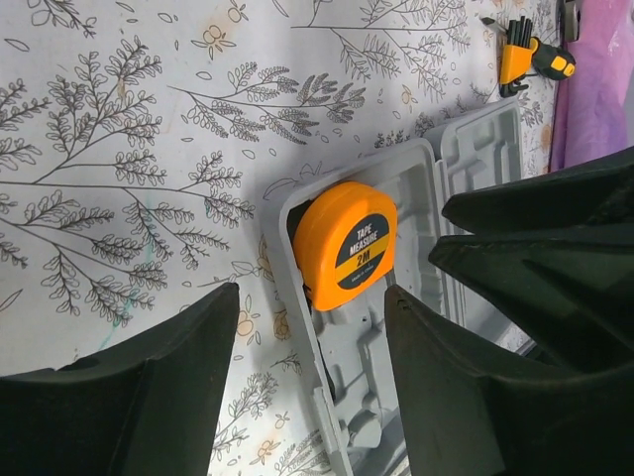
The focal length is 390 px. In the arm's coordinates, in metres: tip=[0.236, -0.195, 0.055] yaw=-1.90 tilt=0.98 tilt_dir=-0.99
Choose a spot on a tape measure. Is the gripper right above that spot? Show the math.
Tape measure: at (344, 240)
Where the gripper would land: (245, 271)
Gap right in the picture: about 0.028 m
Gap up in the picture: about 0.016 m
Picture right, in the arm's axes = (cos(yaw), sin(yaw)) = (cos(-1.90), sin(-1.90)) = (-0.323, -0.946)
Picture up, in the arm's axes = (-sin(yaw), cos(yaw)) = (0.946, -0.323)
Move = gap right * picture right + gap up * picture up = 0.028 * (-0.323, -0.946) + 0.016 * (0.946, -0.323) = (0.006, -0.032) m
Goal = tip + move = (0.236, -0.195) + (0.006, -0.032) = (0.242, -0.227) m
Distance to move = sqrt(0.006^2 + (-0.032)^2) = 0.033 m
Lined up (within 0.02 m)? 0.033 >= 0.02, so no
